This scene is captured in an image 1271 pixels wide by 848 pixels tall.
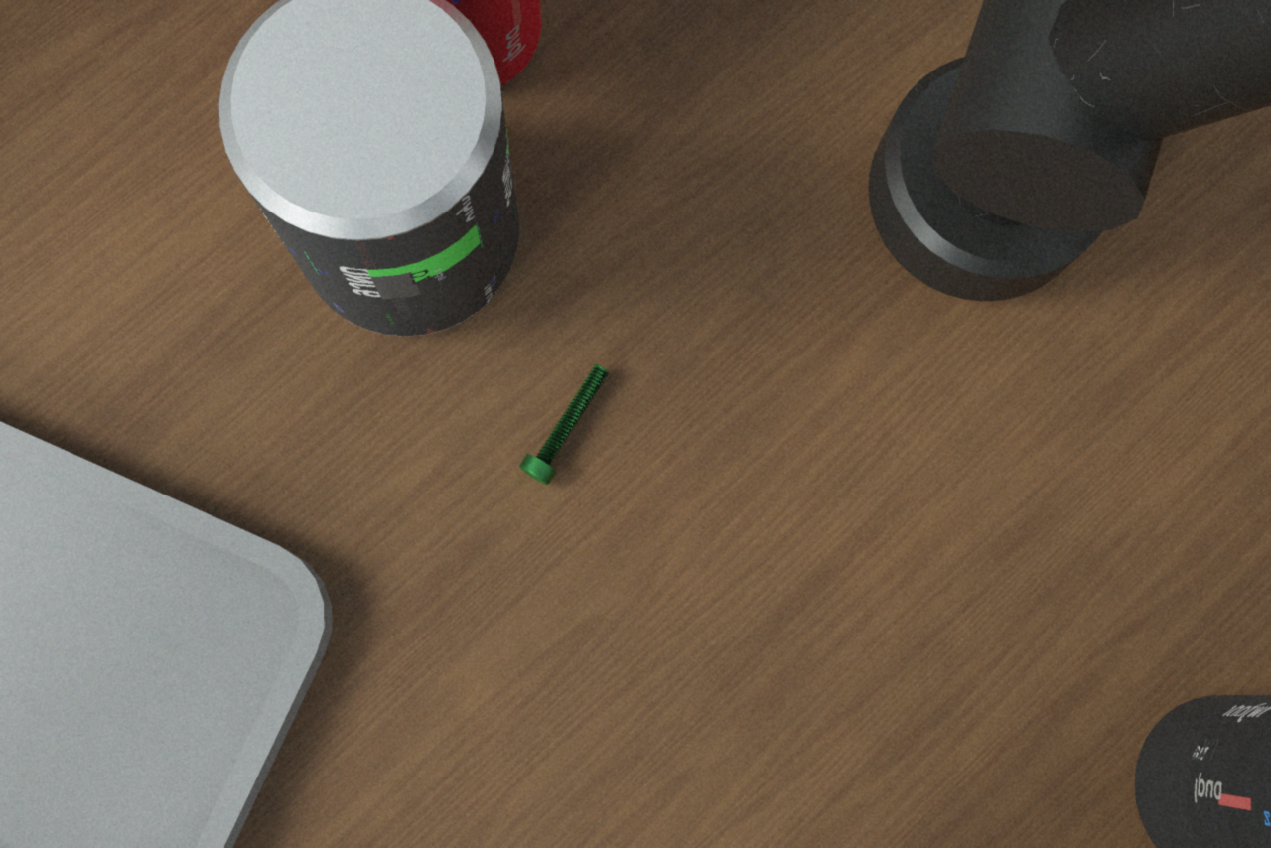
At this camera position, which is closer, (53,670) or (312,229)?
(312,229)

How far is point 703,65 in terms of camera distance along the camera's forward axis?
19.38 inches

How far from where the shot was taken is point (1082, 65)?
0.359 meters

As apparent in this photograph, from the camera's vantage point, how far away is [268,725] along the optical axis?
17.00 inches

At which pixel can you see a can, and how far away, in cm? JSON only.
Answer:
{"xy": [377, 156], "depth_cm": 36.6}

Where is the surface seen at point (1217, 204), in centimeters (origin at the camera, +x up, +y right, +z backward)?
(7.6, 20.1, -49.0)

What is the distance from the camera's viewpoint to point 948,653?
1.501 feet

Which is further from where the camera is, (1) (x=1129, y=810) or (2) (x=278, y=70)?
(1) (x=1129, y=810)

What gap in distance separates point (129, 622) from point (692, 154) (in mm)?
240

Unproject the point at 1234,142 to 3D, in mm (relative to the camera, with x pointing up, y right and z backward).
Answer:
(98, 209, -494)

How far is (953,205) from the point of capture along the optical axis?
449 millimetres

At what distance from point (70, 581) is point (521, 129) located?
0.209 meters

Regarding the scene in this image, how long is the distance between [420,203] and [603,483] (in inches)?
5.23

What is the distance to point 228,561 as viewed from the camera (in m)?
0.452

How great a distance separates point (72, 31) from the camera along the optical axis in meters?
0.486

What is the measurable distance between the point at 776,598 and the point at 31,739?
0.780 feet

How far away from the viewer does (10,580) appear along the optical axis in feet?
1.471

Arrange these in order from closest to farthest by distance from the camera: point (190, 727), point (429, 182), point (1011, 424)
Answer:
point (429, 182) < point (190, 727) < point (1011, 424)
